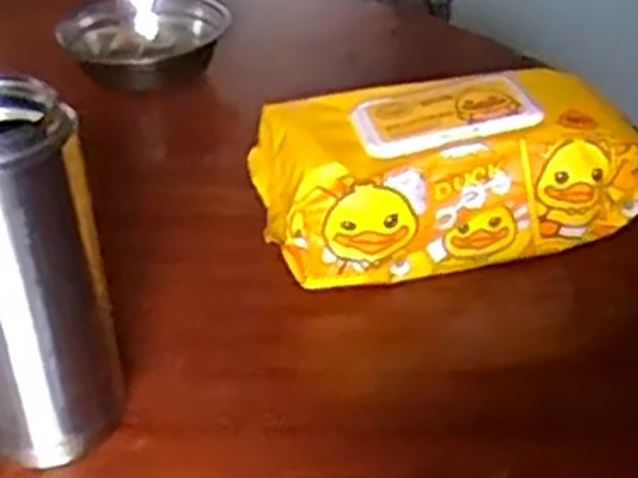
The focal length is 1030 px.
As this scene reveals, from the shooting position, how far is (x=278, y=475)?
43.3 centimetres

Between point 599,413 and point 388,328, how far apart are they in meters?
0.114

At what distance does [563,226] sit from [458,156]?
0.253ft

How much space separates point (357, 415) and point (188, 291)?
0.129m

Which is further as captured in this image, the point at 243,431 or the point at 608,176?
the point at 608,176

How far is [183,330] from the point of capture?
516 mm

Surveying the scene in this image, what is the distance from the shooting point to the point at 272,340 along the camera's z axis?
20.14 inches

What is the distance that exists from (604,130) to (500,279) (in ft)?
0.315

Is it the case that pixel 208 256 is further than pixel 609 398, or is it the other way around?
pixel 208 256

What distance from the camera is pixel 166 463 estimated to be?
0.445 metres

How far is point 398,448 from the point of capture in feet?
1.444

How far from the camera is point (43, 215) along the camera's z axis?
401 millimetres

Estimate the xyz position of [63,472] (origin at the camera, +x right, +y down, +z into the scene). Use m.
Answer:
(-0.109, 0.099, 0.444)

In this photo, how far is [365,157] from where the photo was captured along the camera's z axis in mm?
527

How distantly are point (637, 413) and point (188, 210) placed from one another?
0.280 m

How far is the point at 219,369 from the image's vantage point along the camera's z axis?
49.3 centimetres

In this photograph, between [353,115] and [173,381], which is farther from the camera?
[353,115]

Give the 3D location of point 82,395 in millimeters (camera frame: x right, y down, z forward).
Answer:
(-101, 67, 446)

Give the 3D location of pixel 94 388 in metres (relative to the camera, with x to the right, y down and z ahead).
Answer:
(-0.097, 0.065, 0.450)

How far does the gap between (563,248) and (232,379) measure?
19.5cm

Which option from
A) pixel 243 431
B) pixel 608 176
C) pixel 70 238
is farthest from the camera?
pixel 608 176

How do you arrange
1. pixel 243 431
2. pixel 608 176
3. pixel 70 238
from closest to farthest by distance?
pixel 70 238 < pixel 243 431 < pixel 608 176

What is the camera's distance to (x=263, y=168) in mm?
578
